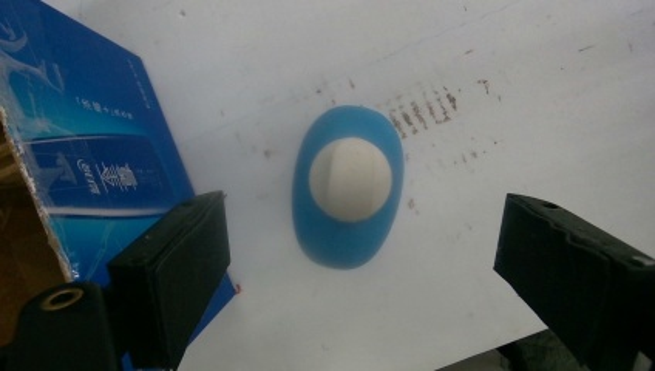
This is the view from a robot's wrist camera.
For this image, is the camera closer to the blue bottle at 348,187 or not, when compared with pixel 371,353? (yes/no) Yes.
For this image, is the camera closer to pixel 217,167 or not, when compared with pixel 535,282? (yes/no) No.
please estimate depth for pixel 567,20
(in metres) Reply in plain English. About 0.307 m.
Report the depth value at pixel 153,22. (in metres) Reply in plain English. The camera is 0.318 m from pixel 153,22.
How far from the camera would you say pixel 190,67 is? (in metres) Reply in plain English. It's about 0.319 m away.
Estimate the camera's range to pixel 492,175. (in metres) Reply in plain English. Its depth is about 0.316 m.
